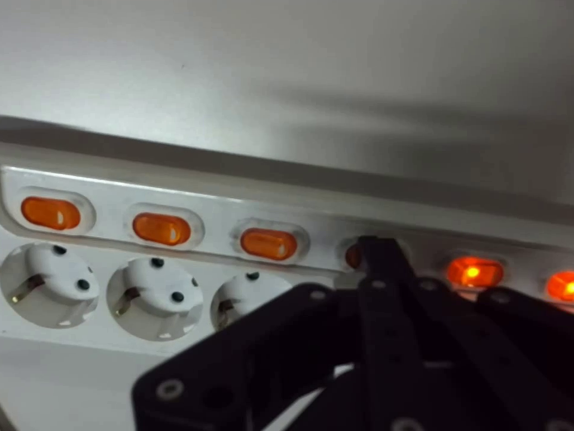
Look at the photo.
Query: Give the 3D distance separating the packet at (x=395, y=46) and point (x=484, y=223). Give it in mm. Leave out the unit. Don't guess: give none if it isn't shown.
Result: none
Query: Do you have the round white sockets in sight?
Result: Yes.
